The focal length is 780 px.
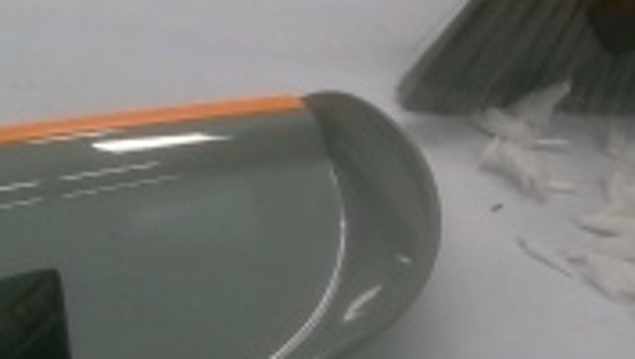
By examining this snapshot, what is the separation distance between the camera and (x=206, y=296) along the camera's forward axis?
20.7 cm

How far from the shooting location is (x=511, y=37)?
30.8cm

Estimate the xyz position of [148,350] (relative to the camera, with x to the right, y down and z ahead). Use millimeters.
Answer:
(-41, 42, 190)

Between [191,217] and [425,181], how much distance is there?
0.228 ft

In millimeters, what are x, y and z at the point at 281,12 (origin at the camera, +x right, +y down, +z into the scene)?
(-16, -75, 364)

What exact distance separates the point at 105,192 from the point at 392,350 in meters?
0.098

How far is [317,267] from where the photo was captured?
8.79 inches

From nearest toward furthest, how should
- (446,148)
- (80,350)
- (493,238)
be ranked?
(80,350), (493,238), (446,148)

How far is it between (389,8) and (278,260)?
0.201m

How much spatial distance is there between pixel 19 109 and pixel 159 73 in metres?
0.055

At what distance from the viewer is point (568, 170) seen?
289 millimetres

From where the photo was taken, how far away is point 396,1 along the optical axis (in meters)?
0.394

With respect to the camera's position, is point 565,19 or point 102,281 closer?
point 102,281

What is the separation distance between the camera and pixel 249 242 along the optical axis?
0.227m

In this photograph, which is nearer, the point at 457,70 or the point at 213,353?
the point at 213,353

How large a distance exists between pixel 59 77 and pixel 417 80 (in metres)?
0.135

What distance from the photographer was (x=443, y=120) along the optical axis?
308mm

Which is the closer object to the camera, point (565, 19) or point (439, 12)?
point (565, 19)

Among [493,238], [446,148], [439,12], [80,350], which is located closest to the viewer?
[80,350]

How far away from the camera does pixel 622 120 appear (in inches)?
12.96

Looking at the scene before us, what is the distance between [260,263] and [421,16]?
0.206m

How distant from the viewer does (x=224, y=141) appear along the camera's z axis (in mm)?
264

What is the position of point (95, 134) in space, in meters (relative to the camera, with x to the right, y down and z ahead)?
(-0.072, -0.014, 0.256)
